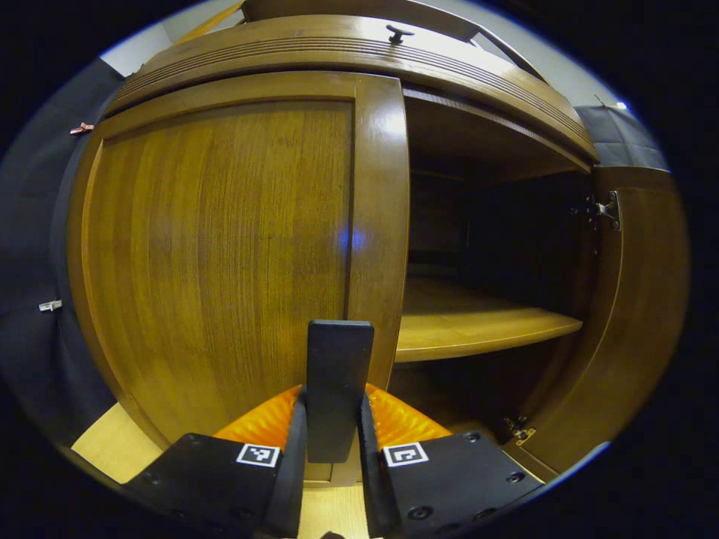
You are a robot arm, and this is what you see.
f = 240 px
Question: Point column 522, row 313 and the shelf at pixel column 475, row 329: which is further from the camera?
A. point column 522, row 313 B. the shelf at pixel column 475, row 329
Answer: A

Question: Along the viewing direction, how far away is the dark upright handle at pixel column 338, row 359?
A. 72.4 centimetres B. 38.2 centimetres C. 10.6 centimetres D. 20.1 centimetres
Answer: C

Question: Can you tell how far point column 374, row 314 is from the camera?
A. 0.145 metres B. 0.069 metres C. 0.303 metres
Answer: A

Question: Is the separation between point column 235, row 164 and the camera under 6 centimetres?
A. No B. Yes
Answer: A

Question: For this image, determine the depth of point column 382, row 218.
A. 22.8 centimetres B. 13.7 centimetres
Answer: B

